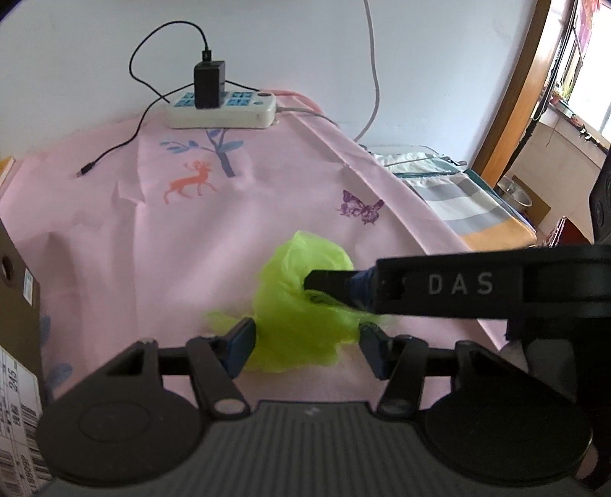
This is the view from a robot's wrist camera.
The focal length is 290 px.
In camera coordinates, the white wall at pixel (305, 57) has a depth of 18 in.
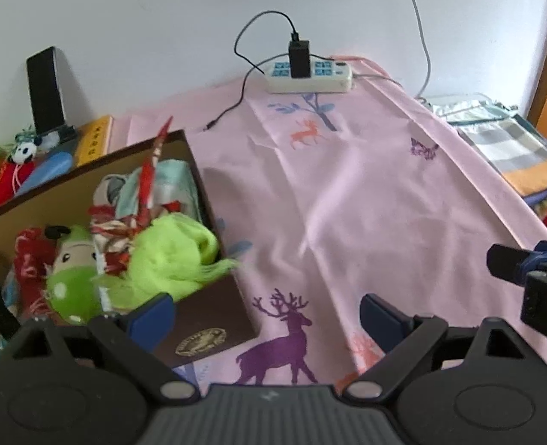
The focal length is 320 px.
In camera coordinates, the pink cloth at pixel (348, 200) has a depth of 15 in.
